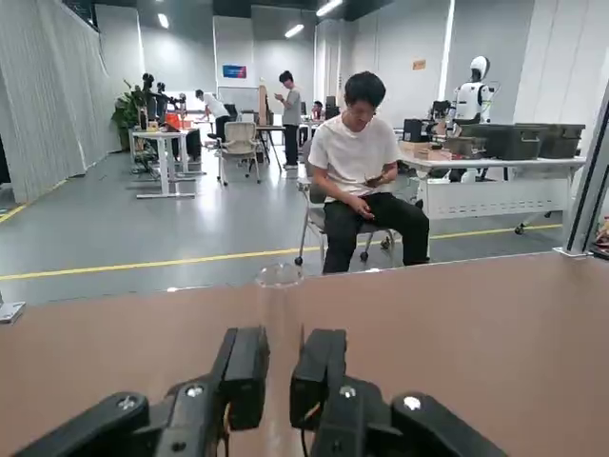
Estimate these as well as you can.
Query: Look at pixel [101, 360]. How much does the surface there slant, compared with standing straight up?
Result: 90 degrees
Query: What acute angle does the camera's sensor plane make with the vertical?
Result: 20 degrees
